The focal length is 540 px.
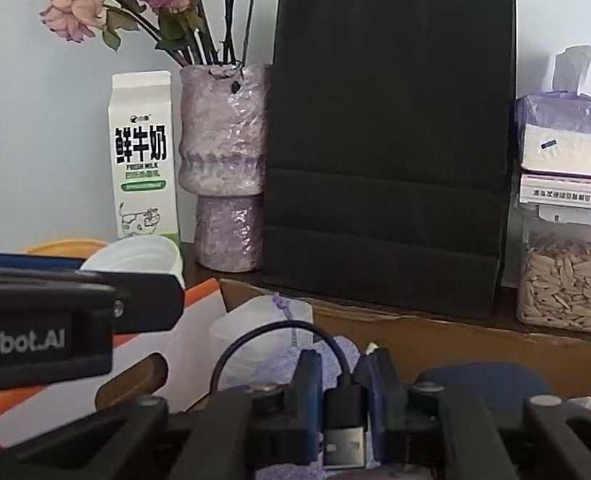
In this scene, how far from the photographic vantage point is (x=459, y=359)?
33.4 cm

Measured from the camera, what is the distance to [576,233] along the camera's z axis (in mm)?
448

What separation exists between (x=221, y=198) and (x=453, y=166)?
0.270m

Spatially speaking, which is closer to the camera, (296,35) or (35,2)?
(296,35)

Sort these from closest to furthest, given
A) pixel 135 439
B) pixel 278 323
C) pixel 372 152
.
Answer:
pixel 135 439
pixel 278 323
pixel 372 152

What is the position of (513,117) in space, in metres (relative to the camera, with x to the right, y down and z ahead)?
(0.200, -0.113, 0.460)

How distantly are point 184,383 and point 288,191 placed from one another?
0.914ft

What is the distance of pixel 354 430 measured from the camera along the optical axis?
113 millimetres

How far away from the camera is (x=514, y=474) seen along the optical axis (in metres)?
0.063

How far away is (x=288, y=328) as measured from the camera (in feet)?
1.002

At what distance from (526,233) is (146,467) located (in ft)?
1.523

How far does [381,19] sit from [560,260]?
29.3cm

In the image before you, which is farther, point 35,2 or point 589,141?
point 35,2

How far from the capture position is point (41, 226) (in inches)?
37.37

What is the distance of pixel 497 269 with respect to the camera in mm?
490

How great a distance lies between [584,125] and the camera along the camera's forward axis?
0.410 metres

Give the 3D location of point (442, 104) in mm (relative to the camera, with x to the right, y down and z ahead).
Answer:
(137, -128, 482)

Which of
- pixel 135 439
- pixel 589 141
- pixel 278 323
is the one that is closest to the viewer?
pixel 135 439

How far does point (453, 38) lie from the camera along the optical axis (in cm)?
46.4

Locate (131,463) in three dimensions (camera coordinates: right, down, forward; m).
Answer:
(-0.024, 0.032, 0.071)

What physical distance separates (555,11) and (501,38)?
13.9 cm

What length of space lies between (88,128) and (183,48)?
0.324 metres

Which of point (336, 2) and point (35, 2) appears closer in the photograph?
point (336, 2)
